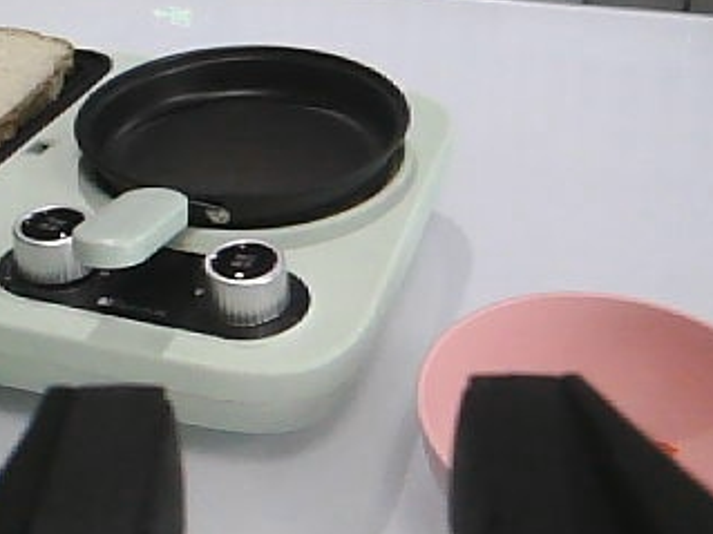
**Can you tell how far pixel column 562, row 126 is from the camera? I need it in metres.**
It's 0.701 metres away.

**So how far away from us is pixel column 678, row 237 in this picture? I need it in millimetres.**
That's 594 millimetres.

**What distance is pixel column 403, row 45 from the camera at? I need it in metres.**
It's about 0.804 metres away.

